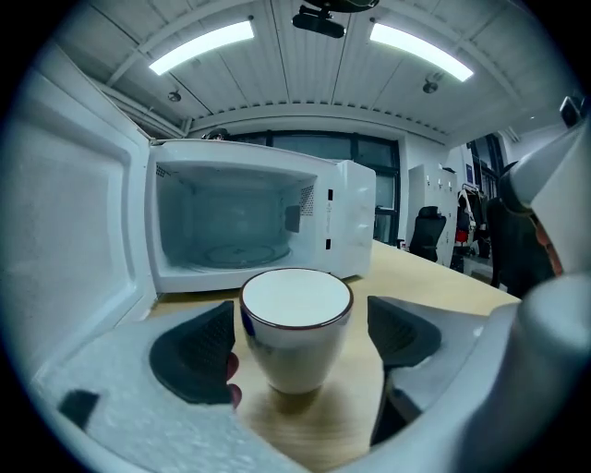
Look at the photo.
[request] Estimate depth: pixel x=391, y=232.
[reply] Roughly 2447 millimetres
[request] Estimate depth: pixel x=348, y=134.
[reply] Roughly 2295 millimetres
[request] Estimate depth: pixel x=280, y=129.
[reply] Roughly 2386 millimetres
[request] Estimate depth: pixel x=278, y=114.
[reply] Roughly 2016 millimetres
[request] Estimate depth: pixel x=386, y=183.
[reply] Roughly 2325 millimetres
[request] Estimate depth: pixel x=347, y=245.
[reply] Roughly 276 millimetres
